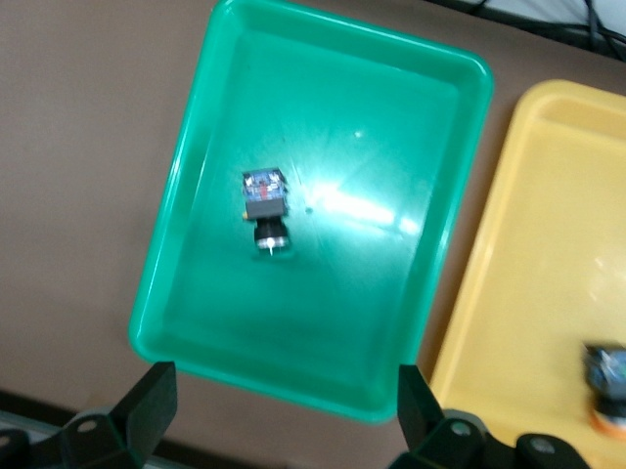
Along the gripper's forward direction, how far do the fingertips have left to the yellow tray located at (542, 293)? 18 cm
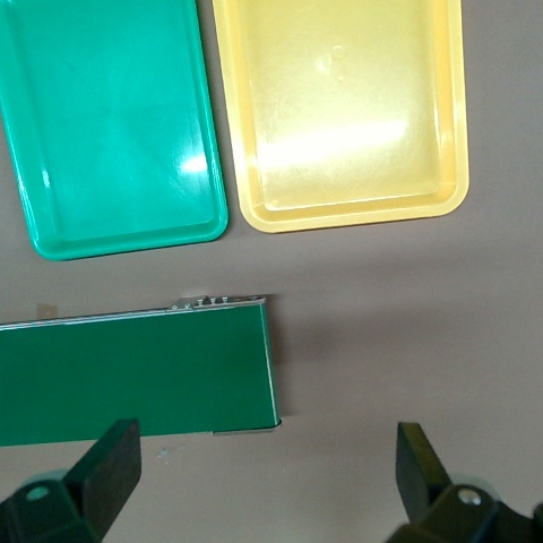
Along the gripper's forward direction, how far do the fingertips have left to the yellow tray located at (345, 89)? 37 cm
